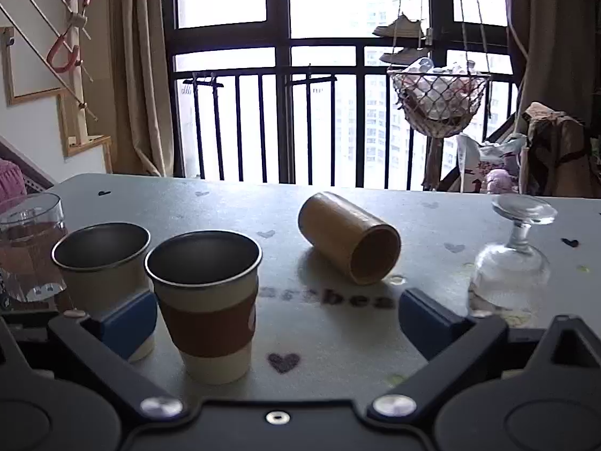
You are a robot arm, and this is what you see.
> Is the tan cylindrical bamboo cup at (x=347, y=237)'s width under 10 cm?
yes
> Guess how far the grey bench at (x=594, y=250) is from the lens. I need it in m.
0.41 m
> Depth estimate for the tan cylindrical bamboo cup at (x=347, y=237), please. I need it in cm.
39 cm
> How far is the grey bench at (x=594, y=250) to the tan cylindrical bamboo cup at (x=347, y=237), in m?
0.36 m
